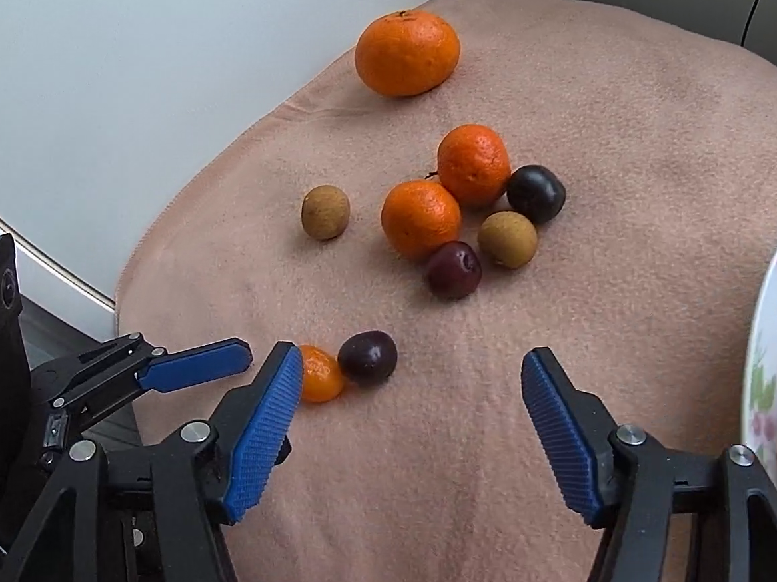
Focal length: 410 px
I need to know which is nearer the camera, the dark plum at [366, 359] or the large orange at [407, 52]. The dark plum.
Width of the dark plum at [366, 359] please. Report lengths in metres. 0.024 m.
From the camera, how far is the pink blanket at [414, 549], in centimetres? 12.1 cm.
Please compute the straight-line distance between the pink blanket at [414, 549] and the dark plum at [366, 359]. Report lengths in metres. 0.078 m.
